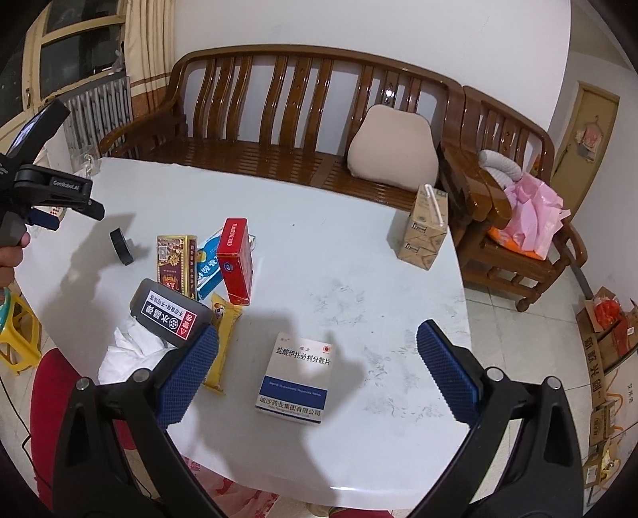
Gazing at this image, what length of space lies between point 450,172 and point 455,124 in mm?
322

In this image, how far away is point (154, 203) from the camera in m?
0.396

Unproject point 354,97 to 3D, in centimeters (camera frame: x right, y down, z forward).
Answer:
(18.2, -82.0, 107.4)

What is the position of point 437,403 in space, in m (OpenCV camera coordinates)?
(0.129, 0.161, 0.211)

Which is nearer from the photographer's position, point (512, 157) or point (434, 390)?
point (434, 390)

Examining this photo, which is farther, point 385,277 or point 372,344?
point 385,277

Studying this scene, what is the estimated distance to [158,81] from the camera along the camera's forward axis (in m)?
0.933

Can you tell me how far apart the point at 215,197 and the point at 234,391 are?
1.141 feet

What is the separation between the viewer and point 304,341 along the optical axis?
23.3cm

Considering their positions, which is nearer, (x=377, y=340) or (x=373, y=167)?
(x=377, y=340)

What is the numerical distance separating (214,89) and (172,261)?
1.397 meters

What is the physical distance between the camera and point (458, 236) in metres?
0.784

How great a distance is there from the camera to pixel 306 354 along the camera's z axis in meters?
0.223

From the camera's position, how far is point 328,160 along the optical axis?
1140 mm

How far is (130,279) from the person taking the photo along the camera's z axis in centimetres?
27.1

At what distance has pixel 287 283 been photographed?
0.308 m

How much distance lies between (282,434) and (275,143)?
132.2 cm

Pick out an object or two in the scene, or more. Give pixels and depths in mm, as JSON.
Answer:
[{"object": "white-and-blue medicine box", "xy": [297, 379], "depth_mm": 203}]
